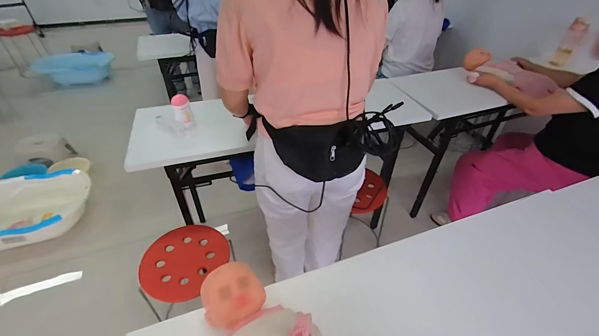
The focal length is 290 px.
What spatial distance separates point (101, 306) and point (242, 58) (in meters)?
1.867

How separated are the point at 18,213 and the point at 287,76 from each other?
1846mm

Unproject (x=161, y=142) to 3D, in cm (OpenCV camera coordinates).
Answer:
(-52.0, -9.5, 110.6)

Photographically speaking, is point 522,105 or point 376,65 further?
point 522,105

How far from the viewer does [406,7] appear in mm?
1719

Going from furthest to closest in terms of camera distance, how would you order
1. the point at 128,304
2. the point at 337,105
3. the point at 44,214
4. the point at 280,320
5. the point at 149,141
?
1. the point at 128,304
2. the point at 44,214
3. the point at 149,141
4. the point at 337,105
5. the point at 280,320

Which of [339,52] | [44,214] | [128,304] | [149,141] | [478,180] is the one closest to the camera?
[339,52]

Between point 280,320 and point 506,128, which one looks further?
point 506,128

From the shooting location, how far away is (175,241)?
3.581 ft

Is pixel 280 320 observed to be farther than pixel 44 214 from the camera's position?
No

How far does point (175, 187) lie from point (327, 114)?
65.3 centimetres

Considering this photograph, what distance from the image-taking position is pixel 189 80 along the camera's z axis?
264.1 cm

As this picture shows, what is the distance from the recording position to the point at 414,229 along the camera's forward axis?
1760 mm

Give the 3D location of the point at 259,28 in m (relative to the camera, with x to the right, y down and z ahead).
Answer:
(-0.086, -0.302, 0.630)

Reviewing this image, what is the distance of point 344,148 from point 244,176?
509 millimetres

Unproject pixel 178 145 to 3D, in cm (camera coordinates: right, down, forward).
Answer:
(-45.8, -8.6, 110.9)

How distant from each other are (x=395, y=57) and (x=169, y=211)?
1832 millimetres

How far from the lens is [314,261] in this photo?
1.263 meters

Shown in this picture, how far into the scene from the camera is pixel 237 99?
2.514 feet

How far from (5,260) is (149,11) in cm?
184.4

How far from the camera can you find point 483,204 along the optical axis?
1531mm

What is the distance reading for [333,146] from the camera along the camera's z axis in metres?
0.705

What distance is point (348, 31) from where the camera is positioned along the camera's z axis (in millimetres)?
642
